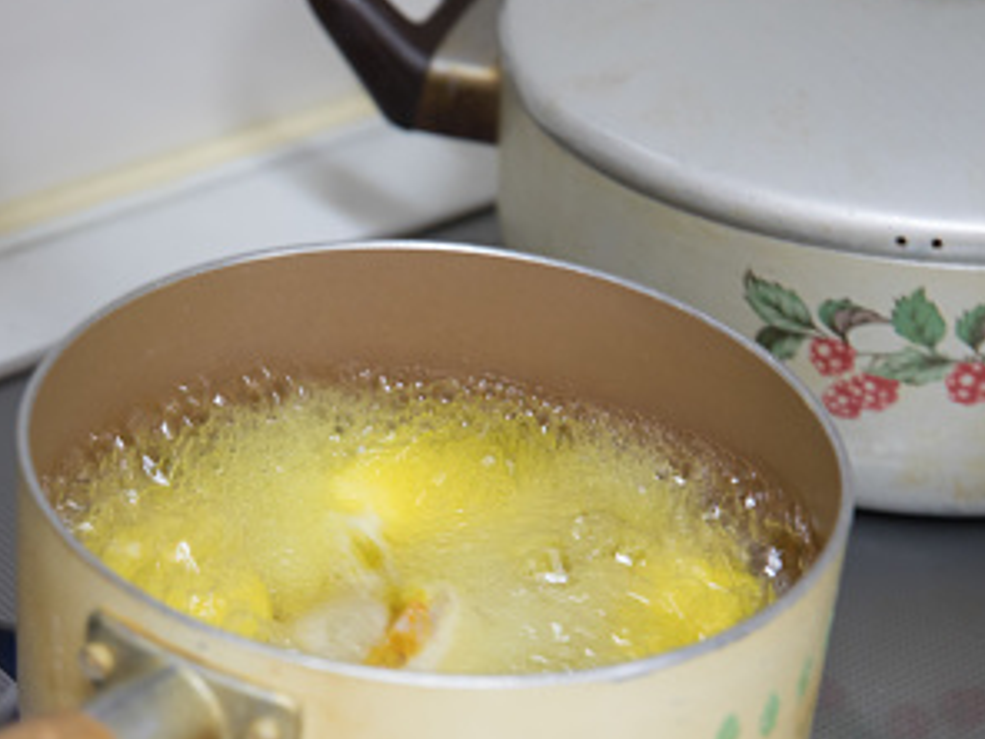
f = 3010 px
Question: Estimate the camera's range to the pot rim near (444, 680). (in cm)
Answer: ~58.1 centimetres

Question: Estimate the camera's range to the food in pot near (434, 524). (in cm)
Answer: ~72.7 centimetres

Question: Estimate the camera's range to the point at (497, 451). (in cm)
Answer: ~75.6 centimetres

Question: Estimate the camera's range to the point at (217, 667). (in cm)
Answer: ~58.9 centimetres

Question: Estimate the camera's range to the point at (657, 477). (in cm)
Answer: ~74.3 centimetres

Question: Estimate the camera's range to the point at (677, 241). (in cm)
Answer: ~80.4 centimetres

